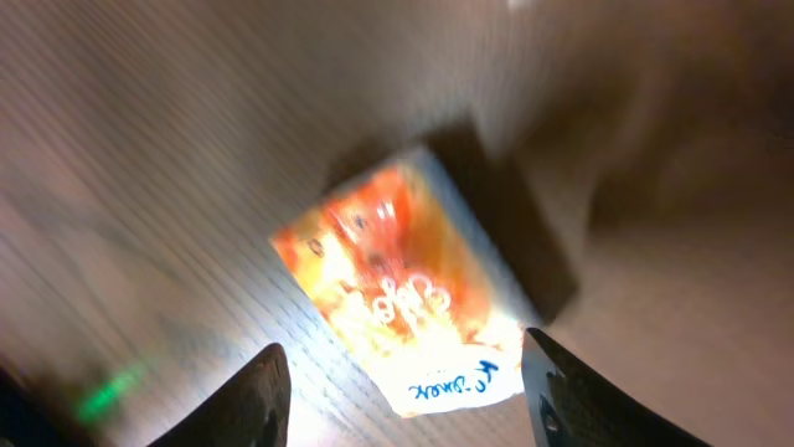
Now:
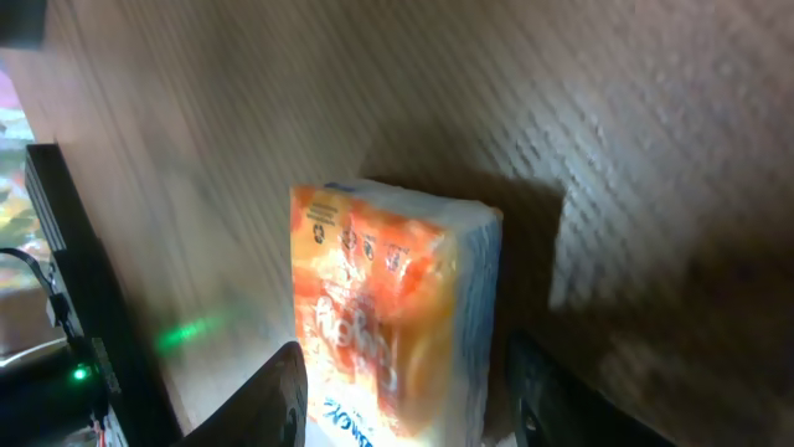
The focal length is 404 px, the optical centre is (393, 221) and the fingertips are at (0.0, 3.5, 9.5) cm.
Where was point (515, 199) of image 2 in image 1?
[437, 146]
